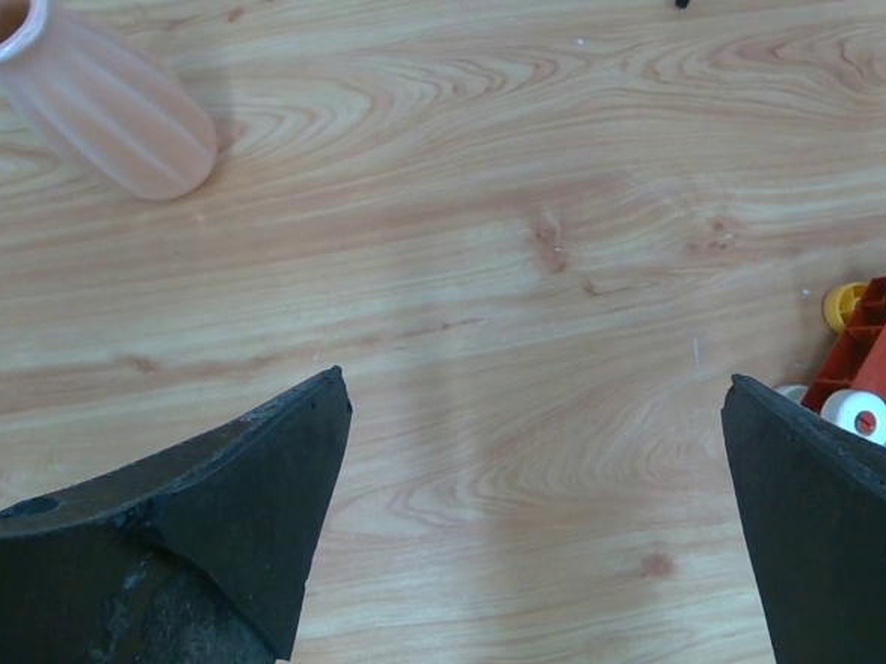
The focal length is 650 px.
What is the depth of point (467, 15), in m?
0.358
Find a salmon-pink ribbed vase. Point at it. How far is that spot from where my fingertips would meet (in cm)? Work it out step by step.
Where the fingertips would meet: at (535, 384), depth ≈ 14.9 cm
Salmon-pink ribbed vase: at (104, 104), depth ≈ 24.7 cm
Forward = object depth - fingertip depth = 24.7 - 14.9 = 9.8 cm
Right of the fingertips ≈ -16.6 cm
Down from the fingertips ≈ -9.5 cm
Distance = √(forward² + right² + down²) = √(9.8² + (-16.6)² + (-9.5)²) = 21.5 cm
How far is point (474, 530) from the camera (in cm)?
31.7
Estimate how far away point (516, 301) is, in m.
0.336
